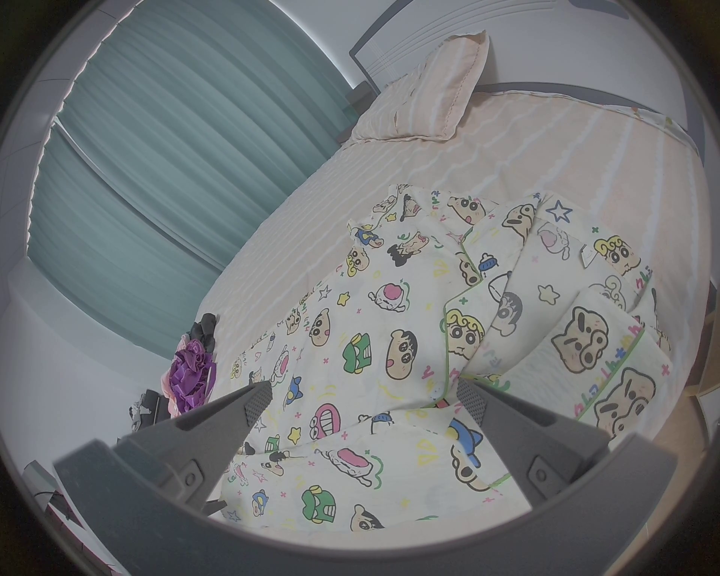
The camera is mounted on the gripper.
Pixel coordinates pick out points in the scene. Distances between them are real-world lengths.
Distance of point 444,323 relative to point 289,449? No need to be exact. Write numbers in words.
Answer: Twenty-two centimetres
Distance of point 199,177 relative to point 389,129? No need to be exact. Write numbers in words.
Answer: One hundred thirty-five centimetres
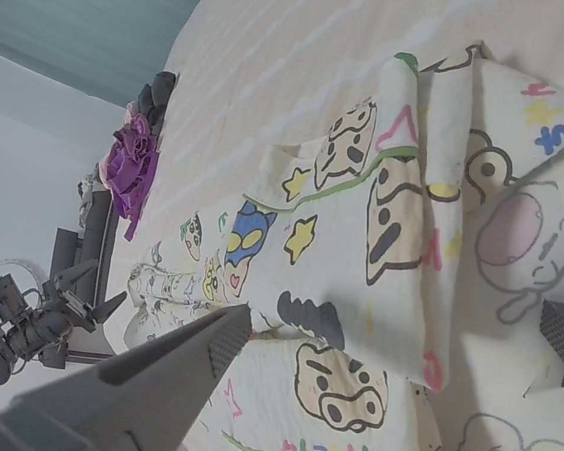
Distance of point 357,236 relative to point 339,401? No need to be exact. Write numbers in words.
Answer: Seven centimetres
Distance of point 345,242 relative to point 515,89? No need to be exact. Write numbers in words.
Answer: Eight centimetres
